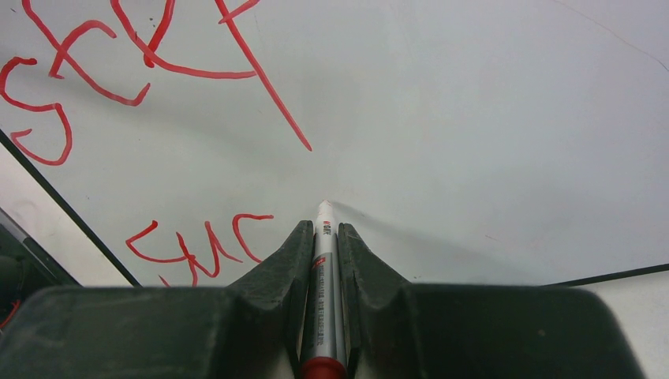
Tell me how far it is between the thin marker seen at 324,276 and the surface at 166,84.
I get 12.7 centimetres.
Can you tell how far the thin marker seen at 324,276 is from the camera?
Looks like 10.3 centimetres.
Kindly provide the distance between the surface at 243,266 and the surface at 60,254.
29.4 centimetres
